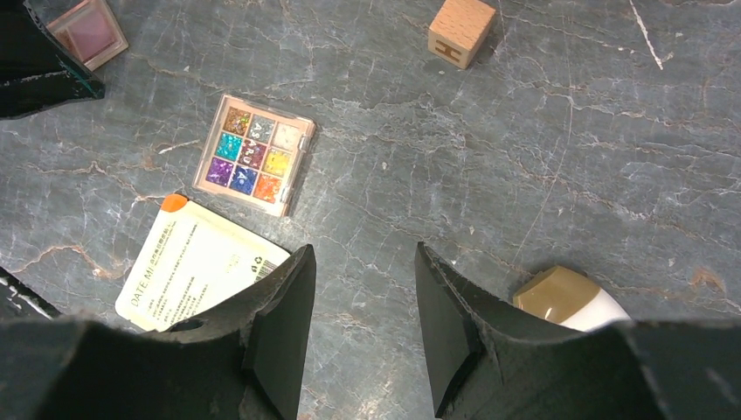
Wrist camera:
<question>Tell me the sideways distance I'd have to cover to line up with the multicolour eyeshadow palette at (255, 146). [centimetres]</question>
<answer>Approximately 7.9 cm left.</answer>
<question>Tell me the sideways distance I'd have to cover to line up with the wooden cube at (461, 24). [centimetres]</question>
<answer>Approximately 5.8 cm right.</answer>
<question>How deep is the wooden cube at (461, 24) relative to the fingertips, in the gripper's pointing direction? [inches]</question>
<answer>Approximately 5.9 in.</answer>
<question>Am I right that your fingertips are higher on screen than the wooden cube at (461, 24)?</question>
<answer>No.</answer>
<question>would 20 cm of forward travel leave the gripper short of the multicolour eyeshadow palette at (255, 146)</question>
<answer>No</answer>
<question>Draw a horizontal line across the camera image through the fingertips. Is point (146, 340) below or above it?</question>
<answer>In the camera image, point (146, 340) is below the fingertips.</answer>
